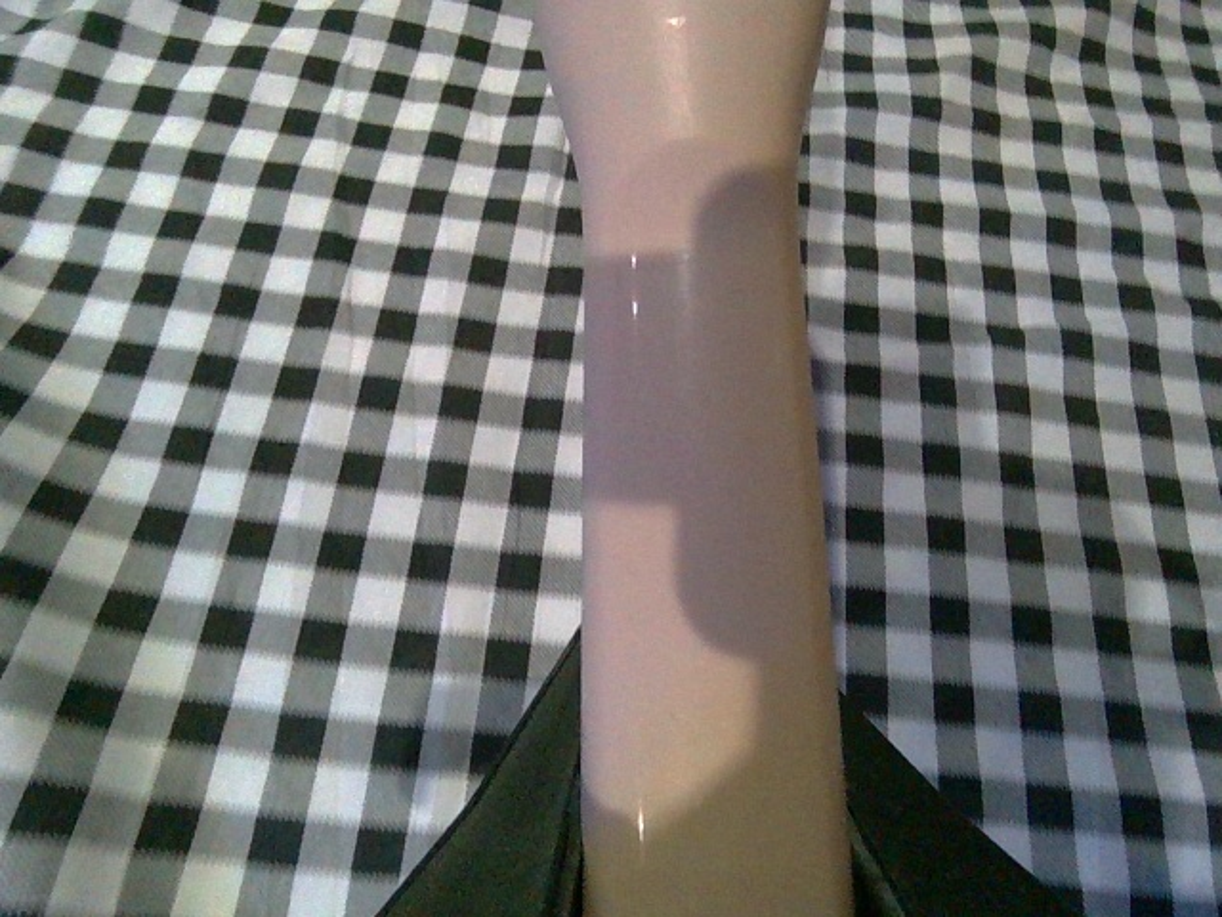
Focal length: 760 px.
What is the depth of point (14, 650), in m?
0.16
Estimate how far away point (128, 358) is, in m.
0.19
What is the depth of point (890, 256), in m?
0.22
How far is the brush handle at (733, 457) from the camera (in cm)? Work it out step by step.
True span ≈ 2.4 cm
Opposite edges: (583, 461), (815, 455)
Span in the image = √((815 − 583)² + (461 − 455)²) = 232 px
Distance = focal length × true span / span in the image = 760 × 2.4 / 232 = 7.9 cm
